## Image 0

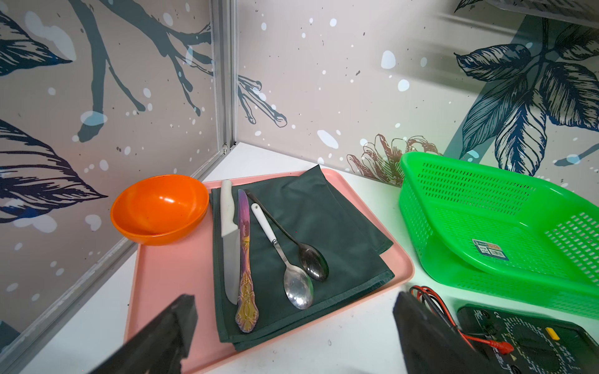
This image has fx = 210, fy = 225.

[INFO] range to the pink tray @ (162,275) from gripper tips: 245 millimeters
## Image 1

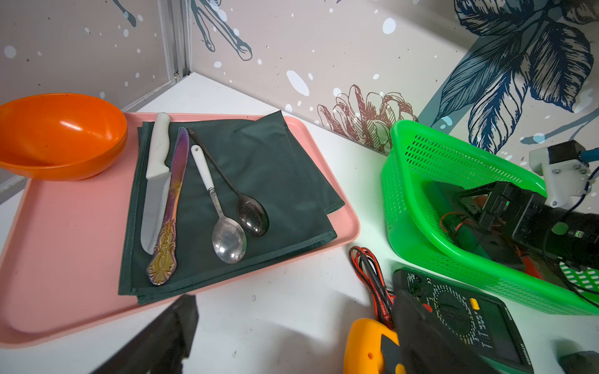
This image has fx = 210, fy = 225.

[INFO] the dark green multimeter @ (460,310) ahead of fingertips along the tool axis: 104 millimeters
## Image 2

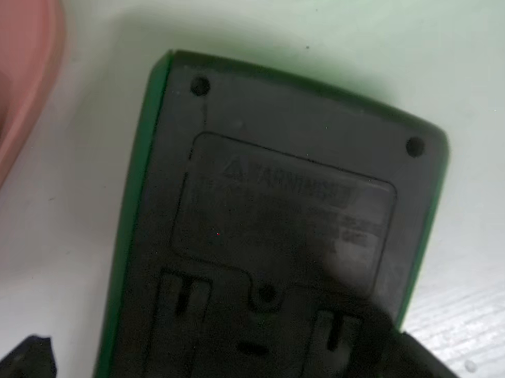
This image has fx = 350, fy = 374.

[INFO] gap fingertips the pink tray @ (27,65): 113 millimeters
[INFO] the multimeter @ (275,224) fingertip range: 37 millimeters
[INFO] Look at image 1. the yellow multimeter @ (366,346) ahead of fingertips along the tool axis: 46 millimeters
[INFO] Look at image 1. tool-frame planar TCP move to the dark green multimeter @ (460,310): 207 millimeters to the right, then 166 millimeters down
